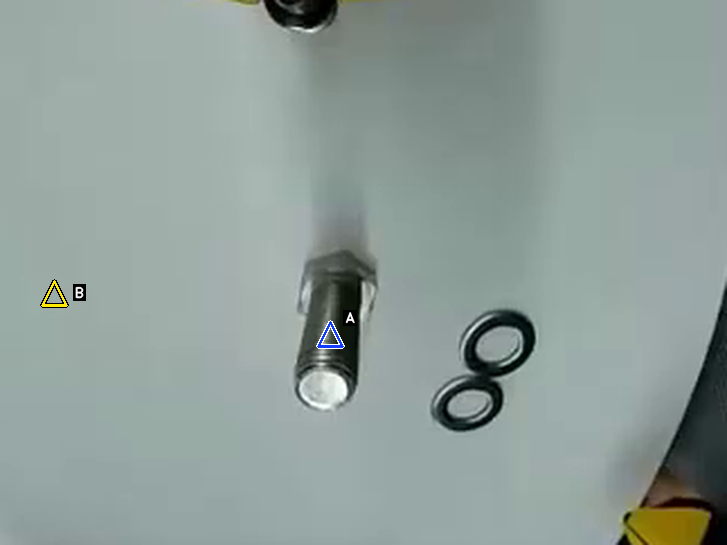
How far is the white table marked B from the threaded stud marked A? Approx. 0.152 m.
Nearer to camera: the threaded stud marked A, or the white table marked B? The threaded stud.
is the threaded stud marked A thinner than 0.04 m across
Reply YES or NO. YES.
